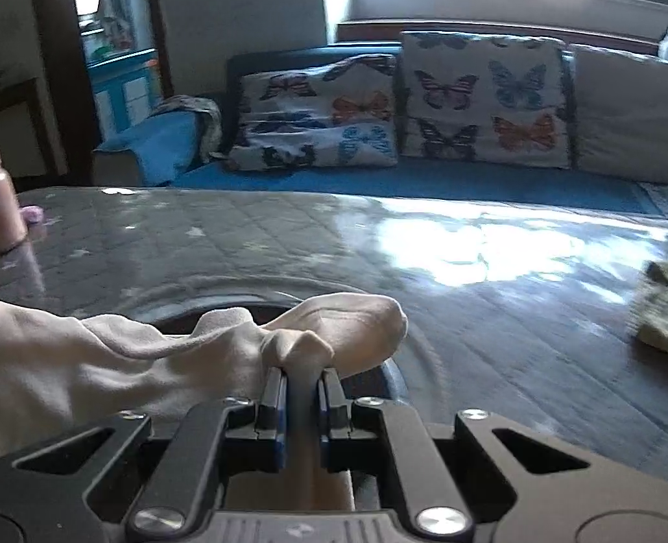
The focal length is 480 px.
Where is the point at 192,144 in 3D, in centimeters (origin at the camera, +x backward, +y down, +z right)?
(-167.9, -46.9, -51.9)

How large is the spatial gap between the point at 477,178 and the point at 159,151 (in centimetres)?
105.1

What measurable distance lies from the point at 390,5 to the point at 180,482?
2.575 meters

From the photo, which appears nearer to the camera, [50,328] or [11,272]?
[50,328]

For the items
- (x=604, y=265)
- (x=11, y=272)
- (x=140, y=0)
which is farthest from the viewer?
(x=140, y=0)

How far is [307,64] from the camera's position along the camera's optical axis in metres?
1.797

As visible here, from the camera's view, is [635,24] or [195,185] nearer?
[195,185]

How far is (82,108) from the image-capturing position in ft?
7.951

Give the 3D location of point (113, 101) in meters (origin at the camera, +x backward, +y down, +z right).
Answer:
(-3.003, -1.212, -1.556)

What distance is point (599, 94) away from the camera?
1.443 metres

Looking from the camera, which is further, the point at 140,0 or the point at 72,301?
the point at 140,0

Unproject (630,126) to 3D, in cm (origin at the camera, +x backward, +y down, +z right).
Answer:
(-141.2, -50.5, 106.6)

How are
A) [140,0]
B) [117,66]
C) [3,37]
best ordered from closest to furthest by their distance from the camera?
1. [3,37]
2. [117,66]
3. [140,0]

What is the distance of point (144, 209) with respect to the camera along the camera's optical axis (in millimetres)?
593

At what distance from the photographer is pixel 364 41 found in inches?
77.63

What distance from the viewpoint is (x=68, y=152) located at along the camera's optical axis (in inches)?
95.93

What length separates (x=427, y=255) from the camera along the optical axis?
447 mm

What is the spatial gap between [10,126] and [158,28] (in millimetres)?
1239

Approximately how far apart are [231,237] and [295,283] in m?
0.123

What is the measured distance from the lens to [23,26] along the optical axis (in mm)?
2017

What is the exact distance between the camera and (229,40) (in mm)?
1903

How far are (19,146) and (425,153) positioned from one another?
2396mm

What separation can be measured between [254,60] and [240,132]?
358 millimetres
